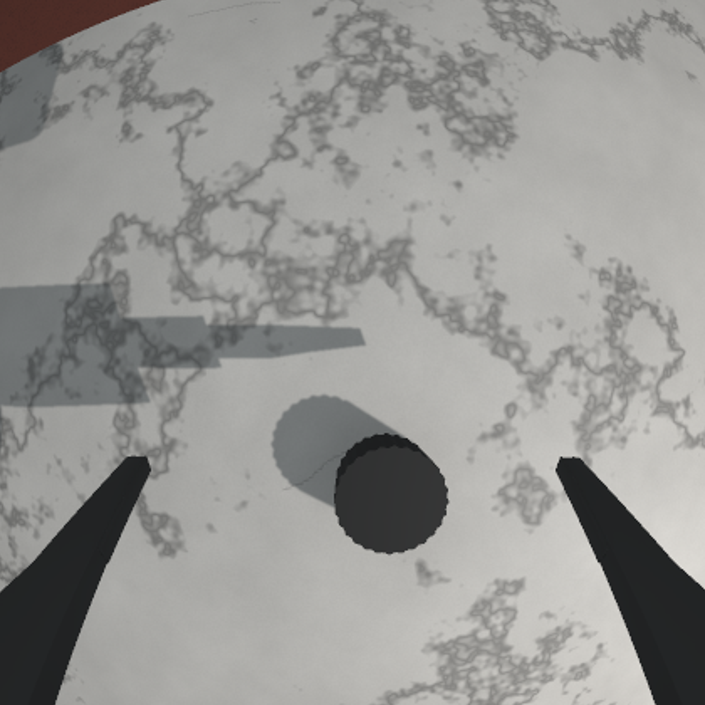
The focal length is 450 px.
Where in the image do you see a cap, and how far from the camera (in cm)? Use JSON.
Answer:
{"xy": [390, 494], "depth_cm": 12.3}

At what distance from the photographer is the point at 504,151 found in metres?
0.152

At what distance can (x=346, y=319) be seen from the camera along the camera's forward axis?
149 mm

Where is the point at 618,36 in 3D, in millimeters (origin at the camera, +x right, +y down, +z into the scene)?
(129, -155, 156)

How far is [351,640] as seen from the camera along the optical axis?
0.145 meters

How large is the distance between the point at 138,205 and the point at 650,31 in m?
0.260

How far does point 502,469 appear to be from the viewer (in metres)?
0.148

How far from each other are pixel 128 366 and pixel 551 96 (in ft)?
0.642

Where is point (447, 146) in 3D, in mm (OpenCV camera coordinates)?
(34, -75, 152)

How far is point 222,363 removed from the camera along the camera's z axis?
148mm

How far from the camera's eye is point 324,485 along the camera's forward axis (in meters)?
0.147

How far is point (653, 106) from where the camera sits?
15.5cm

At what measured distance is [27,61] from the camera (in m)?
0.151

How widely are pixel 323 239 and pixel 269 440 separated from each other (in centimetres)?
7.0

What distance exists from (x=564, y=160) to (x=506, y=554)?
0.497 feet
